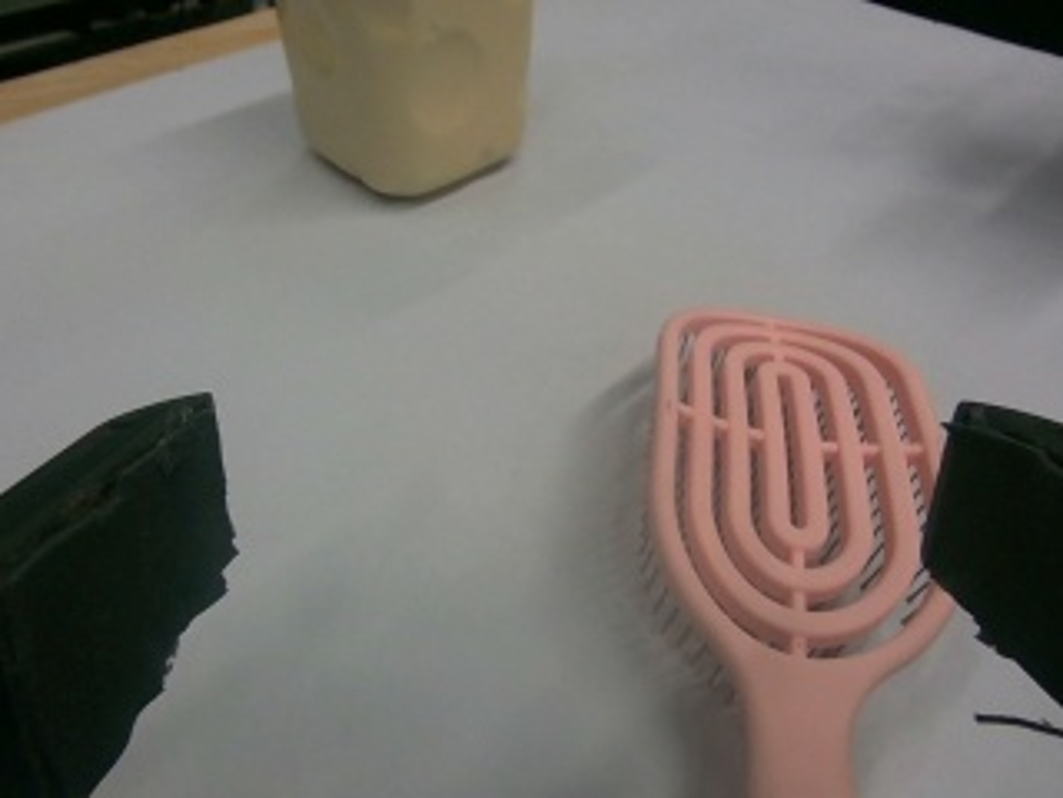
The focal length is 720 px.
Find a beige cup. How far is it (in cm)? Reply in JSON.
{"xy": [406, 68], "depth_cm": 25.9}
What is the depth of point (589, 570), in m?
0.19
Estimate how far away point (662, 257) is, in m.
0.29
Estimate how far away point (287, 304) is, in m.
0.26
